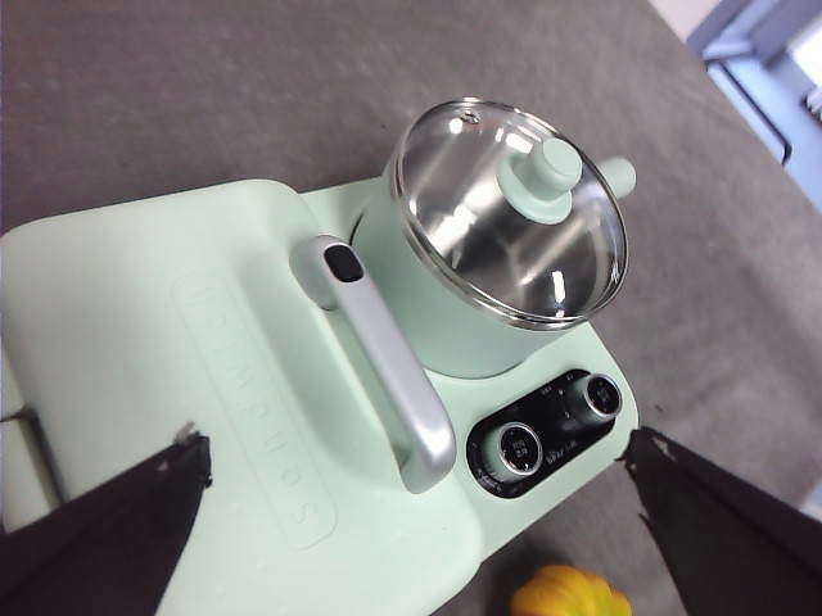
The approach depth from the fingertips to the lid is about 0.219 m.
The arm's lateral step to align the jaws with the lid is 0.048 m to the right.
